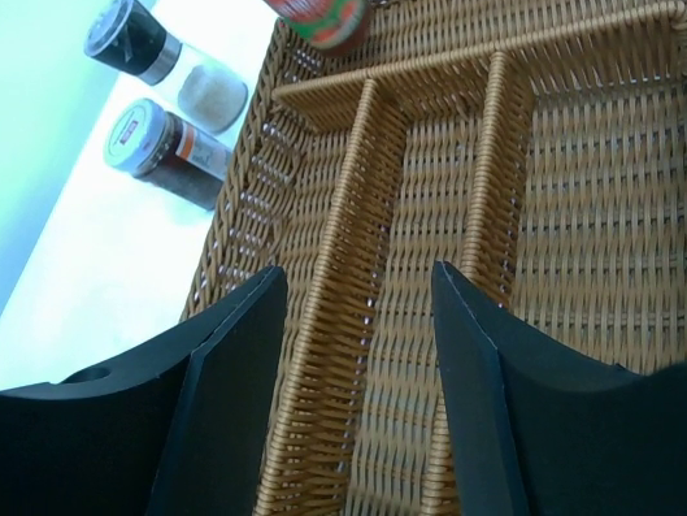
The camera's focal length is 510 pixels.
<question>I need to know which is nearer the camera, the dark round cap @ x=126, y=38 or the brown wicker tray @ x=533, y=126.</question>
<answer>brown wicker tray</answer>
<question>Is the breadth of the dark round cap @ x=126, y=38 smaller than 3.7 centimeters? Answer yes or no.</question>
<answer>no</answer>
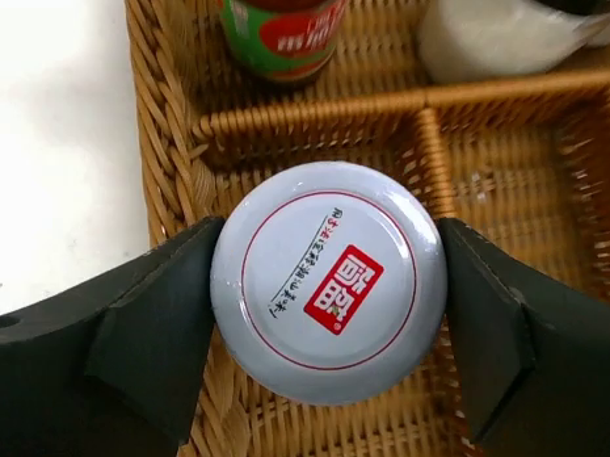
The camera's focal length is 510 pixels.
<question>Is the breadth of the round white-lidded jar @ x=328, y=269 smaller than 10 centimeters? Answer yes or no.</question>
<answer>yes</answer>
